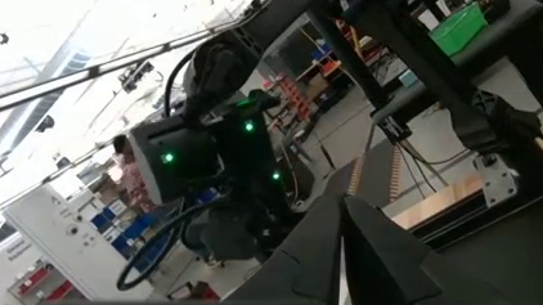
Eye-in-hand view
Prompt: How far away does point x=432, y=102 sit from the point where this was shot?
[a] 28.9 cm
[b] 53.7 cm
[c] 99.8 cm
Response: [c]

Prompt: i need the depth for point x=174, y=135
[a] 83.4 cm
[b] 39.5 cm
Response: [b]

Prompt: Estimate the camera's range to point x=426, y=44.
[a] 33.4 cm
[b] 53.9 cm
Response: [b]

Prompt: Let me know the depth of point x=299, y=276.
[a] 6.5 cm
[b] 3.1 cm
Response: [a]

